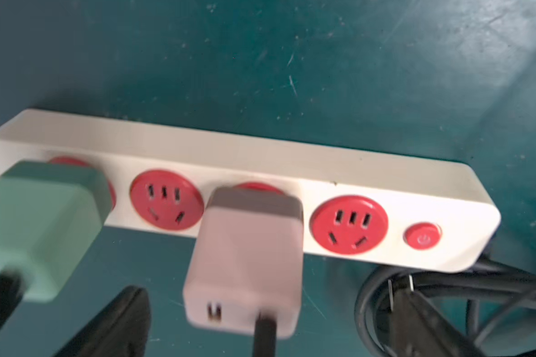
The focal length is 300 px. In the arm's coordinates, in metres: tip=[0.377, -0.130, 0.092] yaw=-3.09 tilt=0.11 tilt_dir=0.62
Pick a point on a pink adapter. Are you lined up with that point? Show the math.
Pink adapter: at (247, 260)
Where the gripper would land: (279, 228)
Error right in the image ≈ -0.011 m
Error up in the image ≈ -0.004 m
Image right, in the arm's axes = (cos(yaw), sin(yaw)) = (cos(-3.09), sin(-3.09)) = (-0.999, -0.052)
Image up, in the arm's axes = (-sin(yaw), cos(yaw)) = (0.052, -0.999)
Move = error right × image right + error up × image up = -0.011 × (-0.999, -0.052) + (-0.004) × (0.052, -0.999) = (0.011, 0.005) m
Goal = tip + move = (0.377, -0.130) + (0.011, 0.005) = (0.388, -0.125) m
Length of the move = √(0.011² + 0.005²) = 0.012 m
Lined up (within 0.02 m)? 0.012 < 0.02, so yes
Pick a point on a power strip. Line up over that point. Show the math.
Power strip: at (265, 163)
Where the gripper would land: (279, 228)
Error right in the image ≈ -0.009 m
Error up in the image ≈ 0.008 m
Image right, in the arm's axes = (cos(yaw), sin(yaw)) = (cos(-3.09), sin(-3.09)) = (-0.999, -0.052)
Image up, in the arm's axes = (-sin(yaw), cos(yaw)) = (0.052, -0.999)
Move = error right × image right + error up × image up = -0.009 × (-0.999, -0.052) + 0.008 × (0.052, -0.999) = (0.009, -0.008) m
Goal = tip + move = (0.377, -0.130) + (0.009, -0.008) = (0.386, -0.138) m
Length of the move = √(0.009² + (-0.008)²) = 0.012 m
Already lined up (within 0.02 m)? 0.012 < 0.02, so yes
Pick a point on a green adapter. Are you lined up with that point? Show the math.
Green adapter: at (16, 233)
Where the gripper would land: (279, 228)
Error right in the image ≈ -0.091 m
Error up in the image ≈ 0.011 m
Image right, in the arm's axes = (cos(yaw), sin(yaw)) = (cos(-3.09), sin(-3.09)) = (-0.999, -0.052)
Image up, in the arm's axes = (-sin(yaw), cos(yaw)) = (0.052, -0.999)
Move = error right × image right + error up × image up = -0.091 × (-0.999, -0.052) + 0.011 × (0.052, -0.999) = (0.091, -0.006) m
Goal = tip + move = (0.377, -0.130) + (0.091, -0.006) = (0.468, -0.136) m
Length of the move = √(0.091² + (-0.006)²) = 0.091 m
Lined up (within 0.02 m)? 0.091 ≥ 0.02, so no
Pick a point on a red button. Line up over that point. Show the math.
Red button: at (424, 236)
Where the gripper would land: (279, 228)
Error right in the image ≈ 0.067 m
Error up in the image ≈ -0.020 m
Image right, in the arm's axes = (cos(yaw), sin(yaw)) = (cos(-3.09), sin(-3.09)) = (-0.999, -0.052)
Image up, in the arm's axes = (-sin(yaw), cos(yaw)) = (0.052, -0.999)
Move = error right × image right + error up × image up = 0.067 × (-0.999, -0.052) + (-0.020) × (0.052, -0.999) = (-0.068, 0.016) m
Goal = tip + move = (0.377, -0.130) + (-0.068, 0.016) = (0.309, -0.114) m
Length of the move = √((-0.068)² + 0.016²) = 0.070 m
Already lined up (within 0.02 m)? 0.070 ≥ 0.02, so no
